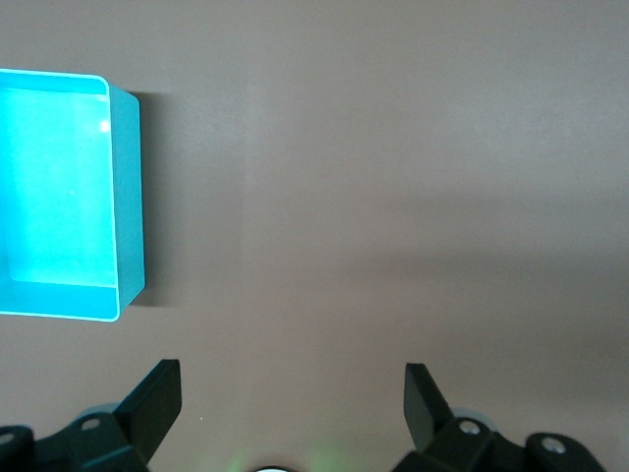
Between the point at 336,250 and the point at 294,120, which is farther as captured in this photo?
the point at 336,250

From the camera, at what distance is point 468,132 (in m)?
0.56

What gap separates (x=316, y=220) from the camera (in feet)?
1.94

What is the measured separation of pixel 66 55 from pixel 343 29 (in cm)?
40.1

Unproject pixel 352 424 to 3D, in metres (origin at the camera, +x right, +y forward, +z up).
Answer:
(0.061, 0.670, -0.325)

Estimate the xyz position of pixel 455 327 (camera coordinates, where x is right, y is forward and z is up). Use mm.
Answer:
(228, 629, -145)

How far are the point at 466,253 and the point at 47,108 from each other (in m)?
0.67

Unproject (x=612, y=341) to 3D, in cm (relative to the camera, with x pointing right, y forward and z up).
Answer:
(49.3, 63.1, -17.0)

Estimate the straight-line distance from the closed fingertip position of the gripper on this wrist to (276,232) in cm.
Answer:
44.3

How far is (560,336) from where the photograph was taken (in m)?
0.63

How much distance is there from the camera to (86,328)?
2.086ft

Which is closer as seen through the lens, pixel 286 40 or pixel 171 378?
pixel 171 378

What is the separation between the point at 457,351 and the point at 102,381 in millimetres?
612

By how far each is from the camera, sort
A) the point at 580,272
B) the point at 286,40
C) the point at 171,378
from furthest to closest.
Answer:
the point at 580,272 > the point at 286,40 > the point at 171,378

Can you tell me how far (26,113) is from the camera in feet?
1.84

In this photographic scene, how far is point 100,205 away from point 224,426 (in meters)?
0.43

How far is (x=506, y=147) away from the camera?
56.6cm

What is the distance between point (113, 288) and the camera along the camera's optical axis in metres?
0.62

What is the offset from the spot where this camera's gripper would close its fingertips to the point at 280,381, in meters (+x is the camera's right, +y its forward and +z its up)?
(-0.053, 0.489, -0.180)

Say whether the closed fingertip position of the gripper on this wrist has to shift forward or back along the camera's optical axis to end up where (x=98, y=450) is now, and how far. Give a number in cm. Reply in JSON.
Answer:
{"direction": "back", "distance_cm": 7.0}

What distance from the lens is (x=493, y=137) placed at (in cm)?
56.3

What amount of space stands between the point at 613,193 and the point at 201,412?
30.07 inches

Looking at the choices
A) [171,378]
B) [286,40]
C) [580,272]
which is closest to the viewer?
[171,378]

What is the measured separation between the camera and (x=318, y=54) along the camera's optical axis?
0.54m

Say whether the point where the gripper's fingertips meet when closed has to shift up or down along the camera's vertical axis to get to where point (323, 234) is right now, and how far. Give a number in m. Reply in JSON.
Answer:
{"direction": "up", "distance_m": 0.071}

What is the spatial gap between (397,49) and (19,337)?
30.11 inches

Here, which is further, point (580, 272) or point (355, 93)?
point (580, 272)
